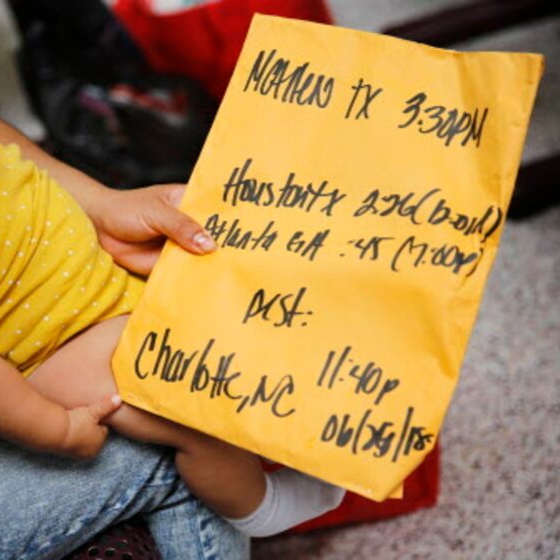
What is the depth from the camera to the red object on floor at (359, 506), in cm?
100.8
